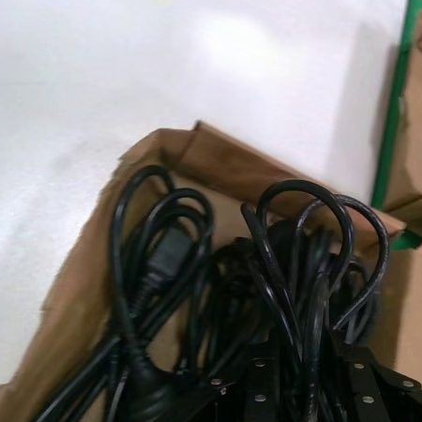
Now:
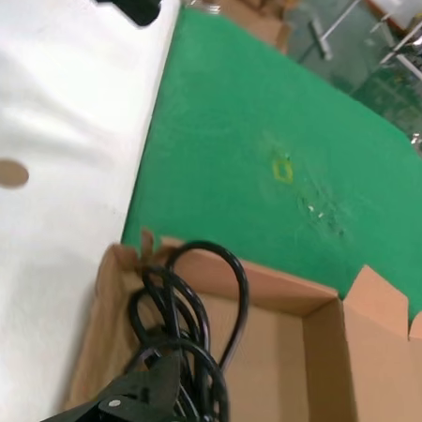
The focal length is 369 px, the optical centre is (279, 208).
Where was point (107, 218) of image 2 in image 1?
[395, 12]
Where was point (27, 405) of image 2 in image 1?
[369, 86]
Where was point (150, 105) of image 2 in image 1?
out of view
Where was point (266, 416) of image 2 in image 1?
out of view
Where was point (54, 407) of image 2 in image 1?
[379, 94]
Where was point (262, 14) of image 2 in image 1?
out of view
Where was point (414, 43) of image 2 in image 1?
out of view
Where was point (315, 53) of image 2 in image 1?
out of view
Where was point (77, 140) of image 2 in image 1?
out of view
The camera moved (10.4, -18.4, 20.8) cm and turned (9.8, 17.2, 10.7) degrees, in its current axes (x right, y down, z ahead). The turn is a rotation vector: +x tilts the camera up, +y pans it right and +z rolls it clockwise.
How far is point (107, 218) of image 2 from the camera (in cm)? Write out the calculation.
In image 1: (395, 12)
Lens distortion: small
With the camera's turn undone = (395, 12) rotated by (-9.8, -17.2, -10.7) degrees = (248, 85)
Shift in x = 248 - 107 = 141 px
Pixels from centre = 248 - 279 = -31 px
Depth = (focal length * move right - pixels from centre * move ahead) / shift = (369 * 10.4 - (-31) * 20.8) / 141 = (3837.6 - (-644.8)) / 141 = 4482.4 / 141 = 31.8 cm
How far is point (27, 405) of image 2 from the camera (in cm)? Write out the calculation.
In image 1: (369, 86)
Lens distortion: small
With the camera's turn undone = (369, 86) rotated by (-9.8, -17.2, -10.7) degrees = (239, 151)
Shift in y = 151 - 405 = -254 px
Pixels from centre = 151 - 208 = -57 px
Depth = (focal length * move down - pixels from centre * move ahead) / shift = (369 * (-18.4) - (-57) * 20.8) / (-254) = (-6789.6 - (-1185.6)) / (-254) = -5604 / (-254) = 22.1 cm
